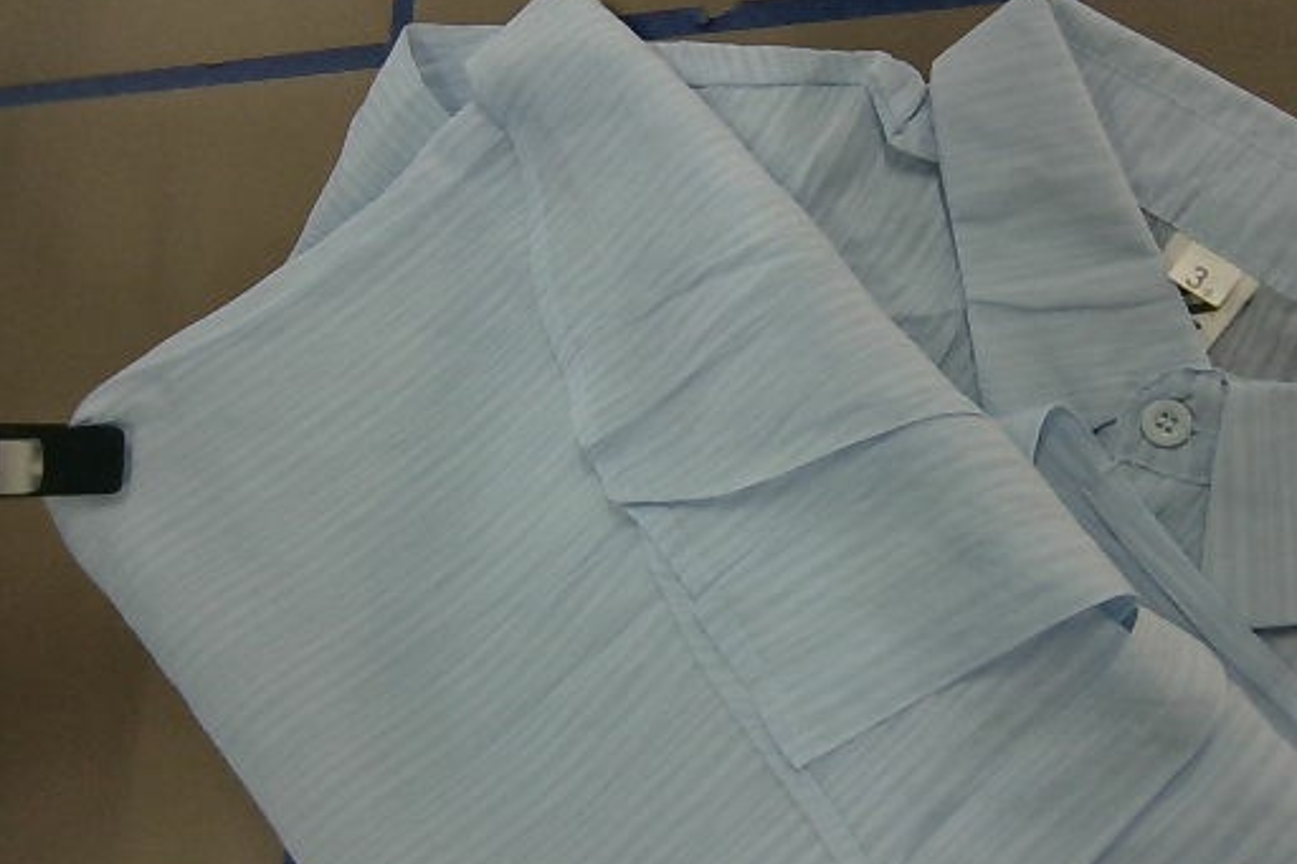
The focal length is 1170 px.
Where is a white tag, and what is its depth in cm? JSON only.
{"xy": [1214, 287], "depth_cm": 31.0}
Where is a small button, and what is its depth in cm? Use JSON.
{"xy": [1164, 421], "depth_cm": 31.0}
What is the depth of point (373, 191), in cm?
41.7
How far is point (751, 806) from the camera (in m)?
0.34
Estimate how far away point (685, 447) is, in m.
0.36
